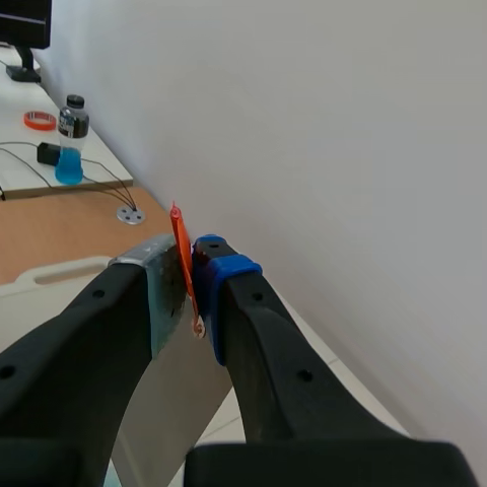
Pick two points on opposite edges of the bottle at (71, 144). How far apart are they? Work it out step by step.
Actual size ~ 22.1 cm
Endpoints: (69, 184), (75, 95)
Apparent size = sqrt((75 - 69)**2 + (184 - 95)**2) = 89 px
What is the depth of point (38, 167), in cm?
100.5
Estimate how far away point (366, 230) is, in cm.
63.6
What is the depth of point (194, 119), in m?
0.91
